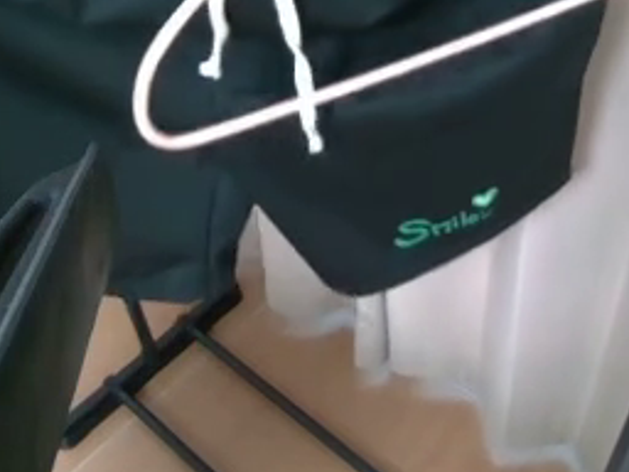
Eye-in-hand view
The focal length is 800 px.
Comparing the spot at (x=605, y=401) with the spot at (x=391, y=202), the object at greater depth is the spot at (x=605, y=401).
The vector from the spot at (x=605, y=401) to the spot at (x=617, y=310) has a length of 18 centimeters.
Comparing the spot at (x=617, y=310) with the spot at (x=404, y=389), the nearer to the camera is the spot at (x=617, y=310).
From the lens, the spot at (x=202, y=15) is about 51 centimeters away.
Along the camera's viewing axis, the spot at (x=126, y=72) is 53 centimeters out.
The vector from the spot at (x=202, y=15) to the spot at (x=391, y=202) has a length of 27 centimeters.
As the crow flies, the spot at (x=571, y=377) to the spot at (x=404, y=389) is 36 centimeters.
The range from the camera to the spot at (x=571, y=377) is 114 centimeters.
